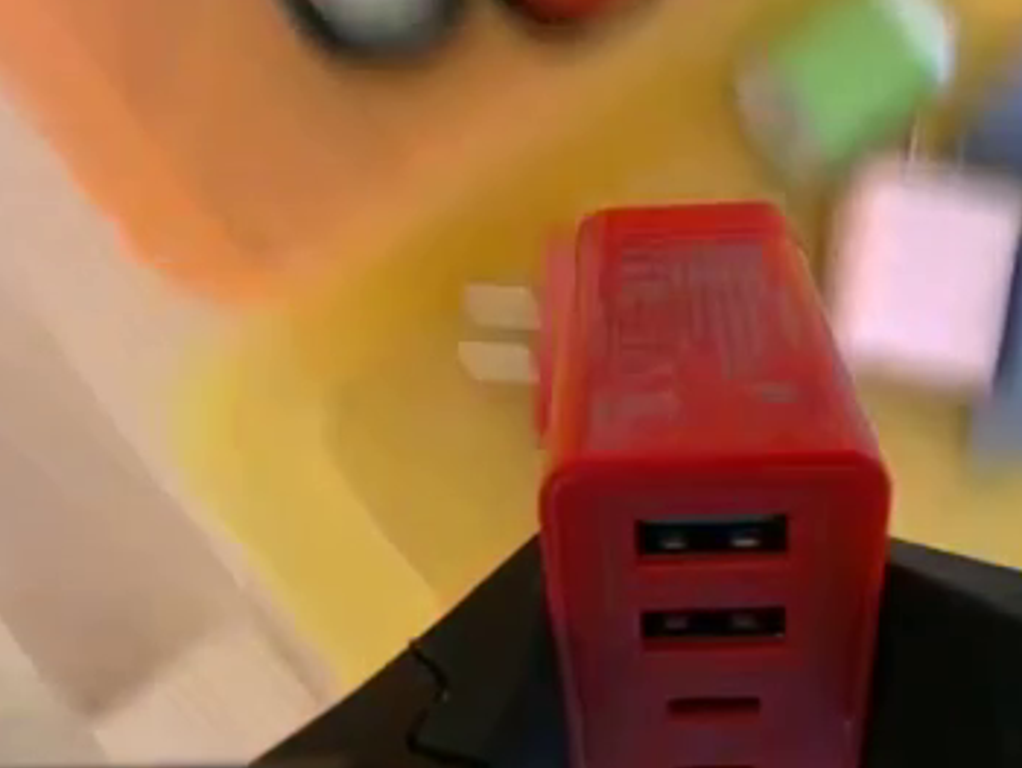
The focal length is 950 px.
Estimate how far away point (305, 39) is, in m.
0.231
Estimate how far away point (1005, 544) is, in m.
0.246
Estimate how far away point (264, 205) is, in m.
0.230
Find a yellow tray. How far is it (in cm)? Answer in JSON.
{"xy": [419, 500], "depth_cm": 23.1}
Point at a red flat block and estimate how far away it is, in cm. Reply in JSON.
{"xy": [708, 445], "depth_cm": 7.3}
